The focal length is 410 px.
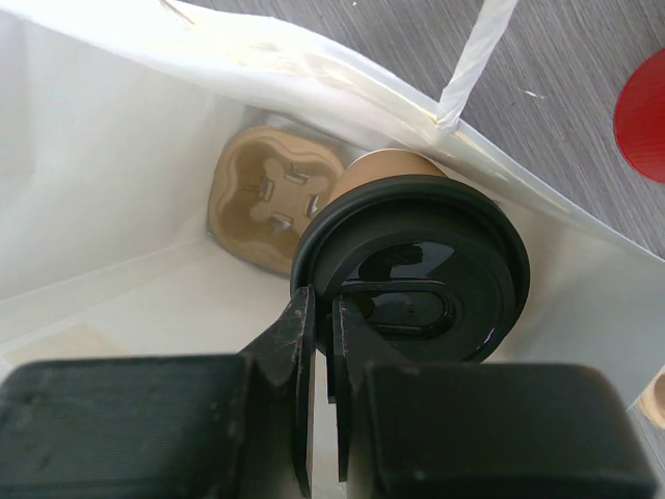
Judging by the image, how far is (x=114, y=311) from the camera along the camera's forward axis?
0.20m

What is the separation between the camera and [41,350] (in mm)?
161

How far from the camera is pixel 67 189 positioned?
0.18 metres

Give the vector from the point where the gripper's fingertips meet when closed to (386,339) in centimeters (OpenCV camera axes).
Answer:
(2.2, 1.5, 0.0)

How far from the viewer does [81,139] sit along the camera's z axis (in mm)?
185

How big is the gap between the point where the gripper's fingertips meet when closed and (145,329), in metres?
0.10

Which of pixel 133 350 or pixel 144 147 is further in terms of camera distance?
pixel 144 147

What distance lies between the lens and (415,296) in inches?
5.67

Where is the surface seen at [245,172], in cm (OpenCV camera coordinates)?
(-7.1, -6.2, 32.7)

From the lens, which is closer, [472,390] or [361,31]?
[472,390]

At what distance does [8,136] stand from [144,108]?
7.4cm

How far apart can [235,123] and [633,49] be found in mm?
303

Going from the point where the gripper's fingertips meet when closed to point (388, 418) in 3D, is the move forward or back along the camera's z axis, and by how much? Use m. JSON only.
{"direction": "back", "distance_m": 0.113}

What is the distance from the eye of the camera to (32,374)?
0.03m

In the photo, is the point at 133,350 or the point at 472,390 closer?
the point at 472,390

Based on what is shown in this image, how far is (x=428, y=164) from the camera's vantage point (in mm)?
169

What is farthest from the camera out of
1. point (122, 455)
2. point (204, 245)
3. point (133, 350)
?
point (204, 245)

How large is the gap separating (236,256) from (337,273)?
0.693ft

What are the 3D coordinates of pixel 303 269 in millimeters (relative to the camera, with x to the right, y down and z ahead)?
(-11, 8, 148)

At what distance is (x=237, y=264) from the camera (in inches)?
12.65

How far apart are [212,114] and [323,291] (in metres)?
0.20

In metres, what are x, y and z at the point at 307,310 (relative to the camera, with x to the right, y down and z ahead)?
(-0.008, 0.018, 0.117)

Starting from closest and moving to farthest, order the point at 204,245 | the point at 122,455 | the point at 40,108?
the point at 122,455
the point at 40,108
the point at 204,245

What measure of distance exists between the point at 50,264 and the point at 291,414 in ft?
0.56

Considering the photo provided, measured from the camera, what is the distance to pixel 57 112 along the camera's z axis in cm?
16.8

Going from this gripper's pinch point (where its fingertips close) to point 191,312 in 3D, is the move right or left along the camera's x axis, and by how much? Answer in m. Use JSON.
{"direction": "left", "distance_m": 0.078}

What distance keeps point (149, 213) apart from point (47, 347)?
0.341 ft
